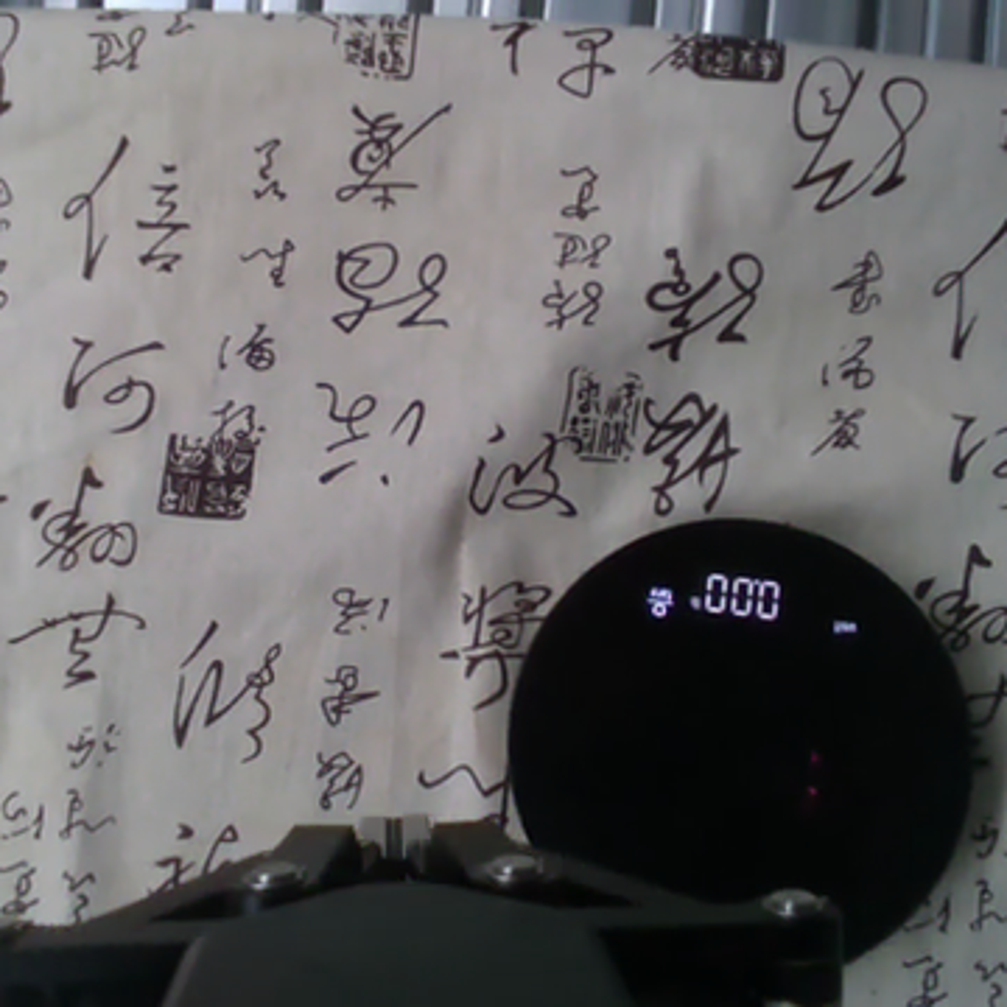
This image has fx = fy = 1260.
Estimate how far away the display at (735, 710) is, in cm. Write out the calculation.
Real size ≈ 14.3 cm
Edges: (536, 639), (965, 792)
Size in pixels = sqrt((965 - 536)^2 + (792 - 639)^2) = 455 px
Depth = focal length * real size / size in pixels = 1260 * 14.3 / 455 = 39.6 cm
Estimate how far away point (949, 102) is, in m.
0.419
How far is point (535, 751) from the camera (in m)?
0.406
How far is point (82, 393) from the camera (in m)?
0.441
